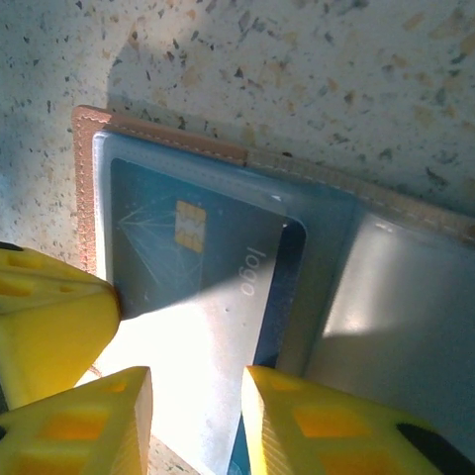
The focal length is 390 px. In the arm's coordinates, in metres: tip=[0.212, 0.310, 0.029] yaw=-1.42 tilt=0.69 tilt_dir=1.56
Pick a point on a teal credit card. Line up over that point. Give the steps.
Teal credit card: pixel (171, 247)
Spot straight below the gripper: (215, 370)
Gap right in the image ~ -0.012 m
Gap up in the image ~ 0.031 m
Image right, in the arm's axes = (cos(yaw), sin(yaw)) = (cos(-1.42), sin(-1.42)) = (0.150, -0.989)
Image up, in the arm's axes = (-sin(yaw), cos(yaw)) = (0.989, 0.150)
Move = gap right * image right + gap up * image up = -0.012 * (0.150, -0.989) + 0.031 * (0.989, 0.150) = (0.029, 0.017) m
Goal = tip + move = (0.212, 0.310) + (0.029, 0.017) = (0.241, 0.327) m
Length of the move = sqrt(0.029**2 + 0.017**2) = 0.034 m
Lined up before moving (within 0.02 m)? 0.034 >= 0.02, so no
